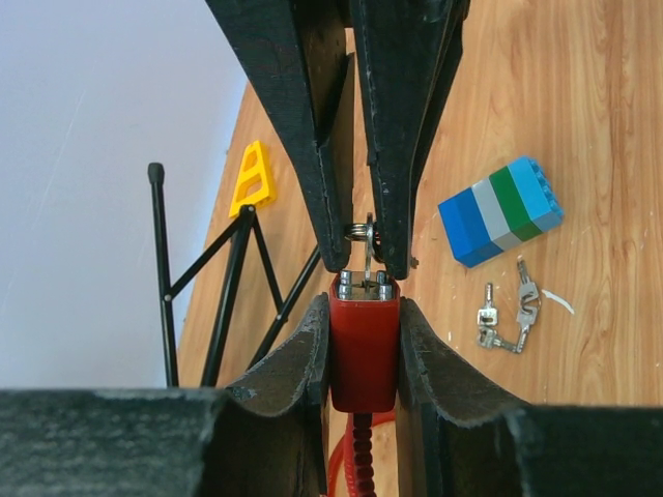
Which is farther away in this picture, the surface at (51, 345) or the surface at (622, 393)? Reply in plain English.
I think the surface at (51, 345).
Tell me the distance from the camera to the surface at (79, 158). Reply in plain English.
The surface at (79, 158) sits about 27.1 inches away.
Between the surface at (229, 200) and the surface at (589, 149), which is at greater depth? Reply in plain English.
The more distant is the surface at (229, 200).
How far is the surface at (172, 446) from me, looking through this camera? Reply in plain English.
I'd say 1.3 inches.
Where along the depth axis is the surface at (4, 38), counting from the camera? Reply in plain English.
Roughly 25.0 inches from the viewpoint.
